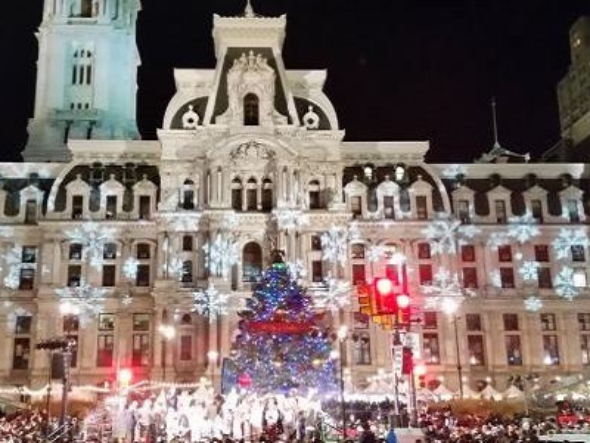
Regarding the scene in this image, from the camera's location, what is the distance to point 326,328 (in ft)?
140

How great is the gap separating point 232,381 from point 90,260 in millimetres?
16900

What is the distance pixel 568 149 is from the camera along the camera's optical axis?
67067 mm

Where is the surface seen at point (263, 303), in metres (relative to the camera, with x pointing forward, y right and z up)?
(40.03, -1.70, -4.37)

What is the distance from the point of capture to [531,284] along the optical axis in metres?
57.9

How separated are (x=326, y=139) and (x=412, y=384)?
31131mm

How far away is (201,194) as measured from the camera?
5481 cm

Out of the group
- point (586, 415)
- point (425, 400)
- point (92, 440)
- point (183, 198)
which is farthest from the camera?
point (183, 198)

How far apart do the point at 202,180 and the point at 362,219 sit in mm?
12200

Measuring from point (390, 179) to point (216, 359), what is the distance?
19.5 m

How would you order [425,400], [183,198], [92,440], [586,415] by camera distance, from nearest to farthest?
[92,440], [586,415], [425,400], [183,198]

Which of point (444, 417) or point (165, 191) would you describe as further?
point (165, 191)

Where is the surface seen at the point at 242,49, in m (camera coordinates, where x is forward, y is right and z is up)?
(59.99, -4.21, 13.78)

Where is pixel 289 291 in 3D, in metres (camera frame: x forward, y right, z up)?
(39.85, -0.28, -3.72)

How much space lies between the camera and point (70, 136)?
76.7 metres

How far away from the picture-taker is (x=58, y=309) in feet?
174

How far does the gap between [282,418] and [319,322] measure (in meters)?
8.86

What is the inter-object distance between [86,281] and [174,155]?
37.2 feet

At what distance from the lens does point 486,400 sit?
47.6 m

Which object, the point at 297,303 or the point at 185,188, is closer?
the point at 297,303

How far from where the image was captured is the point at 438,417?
37.6 metres

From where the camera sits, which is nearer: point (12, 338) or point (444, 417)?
point (444, 417)

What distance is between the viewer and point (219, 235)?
52.8 m
